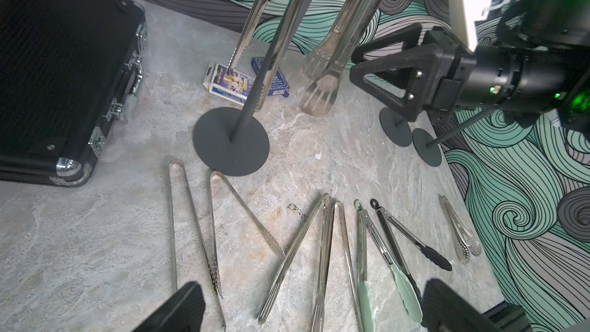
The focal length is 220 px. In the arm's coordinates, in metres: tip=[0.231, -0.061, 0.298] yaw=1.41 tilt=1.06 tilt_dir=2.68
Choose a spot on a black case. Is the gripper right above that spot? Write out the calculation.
Black case: pixel (49, 60)
Where the gripper would land: (216, 293)
Gap right in the image ≈ -0.267 m
Gap up in the image ≈ 0.252 m
Image right, in the arm's axes = (cos(yaw), sin(yaw)) = (cos(1.41), sin(1.41)) = (0.160, 0.987)
Image up, in the arm's axes = (-sin(yaw), cos(yaw)) = (-0.987, 0.160)
Move = gap right × image right + gap up × image up = -0.267 × (0.160, 0.987) + 0.252 × (-0.987, 0.160) = (-0.291, -0.223) m
Goal = tip + move = (0.231, -0.061) + (-0.291, -0.223) = (-0.060, -0.284) m
Length of the move = √((-0.291)² + (-0.223)²) = 0.367 m
Lined up (within 0.02 m)? 0.367 ≥ 0.02, so no
